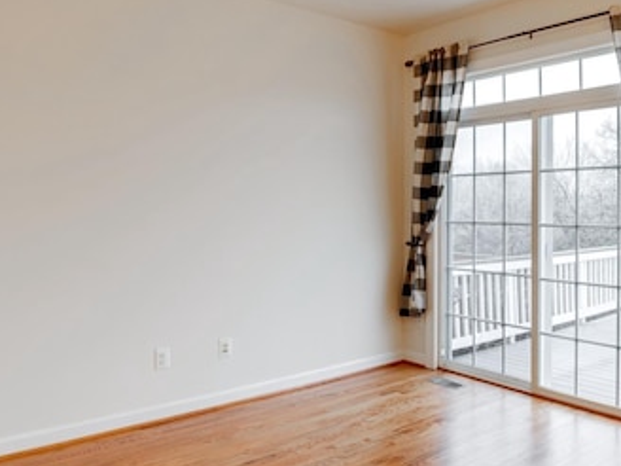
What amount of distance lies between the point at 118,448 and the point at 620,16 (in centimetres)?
356

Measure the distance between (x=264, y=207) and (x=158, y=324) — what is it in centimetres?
98

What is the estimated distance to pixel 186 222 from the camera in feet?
11.8

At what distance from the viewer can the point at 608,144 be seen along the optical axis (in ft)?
11.0

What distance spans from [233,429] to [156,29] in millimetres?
2318

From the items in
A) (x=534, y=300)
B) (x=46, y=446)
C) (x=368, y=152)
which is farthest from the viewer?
(x=368, y=152)

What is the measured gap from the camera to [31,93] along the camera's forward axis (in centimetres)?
310

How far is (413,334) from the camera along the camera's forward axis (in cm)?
471

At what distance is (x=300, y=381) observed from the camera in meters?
4.14

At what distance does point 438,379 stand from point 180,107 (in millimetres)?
2544

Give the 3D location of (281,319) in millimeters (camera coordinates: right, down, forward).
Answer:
(-187, 575, 4046)

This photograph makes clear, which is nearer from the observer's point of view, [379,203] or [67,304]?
[67,304]

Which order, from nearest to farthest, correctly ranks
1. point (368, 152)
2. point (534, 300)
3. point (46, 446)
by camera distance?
1. point (46, 446)
2. point (534, 300)
3. point (368, 152)

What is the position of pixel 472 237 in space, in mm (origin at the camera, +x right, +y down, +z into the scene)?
(1194, 32, 4279)

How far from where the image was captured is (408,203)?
468 cm

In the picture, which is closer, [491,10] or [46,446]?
[46,446]

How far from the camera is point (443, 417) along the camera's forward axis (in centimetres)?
347

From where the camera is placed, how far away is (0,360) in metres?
3.09

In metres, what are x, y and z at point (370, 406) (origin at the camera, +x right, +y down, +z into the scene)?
(0.38, 1.07, 3.71)

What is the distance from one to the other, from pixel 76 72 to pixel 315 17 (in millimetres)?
1687

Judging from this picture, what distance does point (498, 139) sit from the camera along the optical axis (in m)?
4.01

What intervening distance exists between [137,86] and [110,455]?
1961 millimetres

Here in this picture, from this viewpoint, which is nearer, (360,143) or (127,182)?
(127,182)
